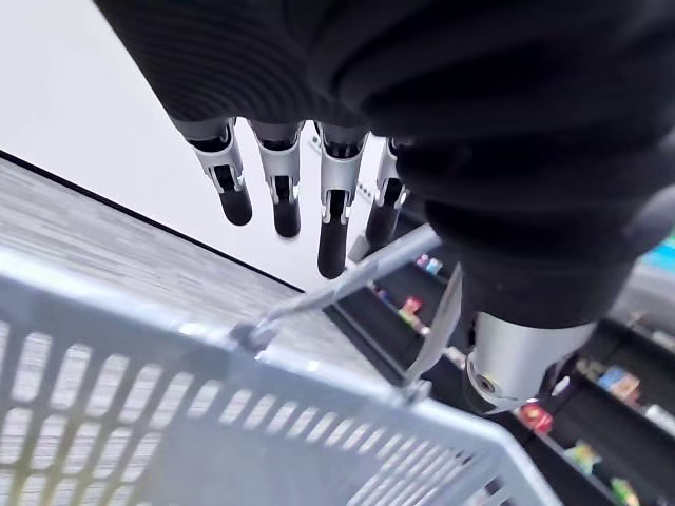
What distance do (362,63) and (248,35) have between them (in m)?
0.03

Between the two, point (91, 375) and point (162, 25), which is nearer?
point (162, 25)

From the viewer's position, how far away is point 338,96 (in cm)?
8.9

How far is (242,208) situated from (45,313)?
0.336ft

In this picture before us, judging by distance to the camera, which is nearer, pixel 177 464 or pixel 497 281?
pixel 497 281

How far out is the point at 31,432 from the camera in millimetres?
122

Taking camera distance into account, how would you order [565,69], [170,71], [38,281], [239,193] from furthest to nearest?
[239,193]
[38,281]
[170,71]
[565,69]

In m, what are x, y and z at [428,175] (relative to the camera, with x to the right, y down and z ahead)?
(0.024, -0.025, 0.093)

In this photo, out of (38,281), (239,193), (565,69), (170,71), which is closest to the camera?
(565,69)

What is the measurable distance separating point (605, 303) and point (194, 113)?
16.0 cm

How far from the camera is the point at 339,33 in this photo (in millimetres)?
70

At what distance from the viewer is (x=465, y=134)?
0.08 metres

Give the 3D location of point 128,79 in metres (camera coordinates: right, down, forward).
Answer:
(-1.264, -1.071, 1.861)

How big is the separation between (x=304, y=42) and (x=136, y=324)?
143 mm

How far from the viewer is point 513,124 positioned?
3.03 inches

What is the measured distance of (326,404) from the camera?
0.638 ft

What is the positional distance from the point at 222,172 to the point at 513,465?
0.30 m

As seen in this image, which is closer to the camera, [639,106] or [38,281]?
[639,106]

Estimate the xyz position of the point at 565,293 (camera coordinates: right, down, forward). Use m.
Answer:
(0.072, 0.010, 0.104)

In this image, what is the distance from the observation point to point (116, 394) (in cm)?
13.0

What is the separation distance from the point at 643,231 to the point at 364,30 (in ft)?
0.29

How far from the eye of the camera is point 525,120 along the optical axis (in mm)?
75

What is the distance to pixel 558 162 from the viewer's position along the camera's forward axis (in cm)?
7.4
